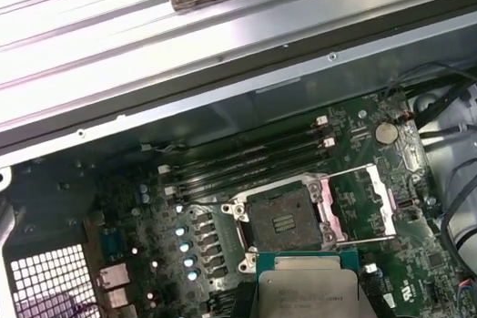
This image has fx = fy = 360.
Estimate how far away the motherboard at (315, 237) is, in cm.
31.4
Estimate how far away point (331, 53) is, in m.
0.19
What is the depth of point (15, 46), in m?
0.37
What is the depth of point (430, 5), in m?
0.19
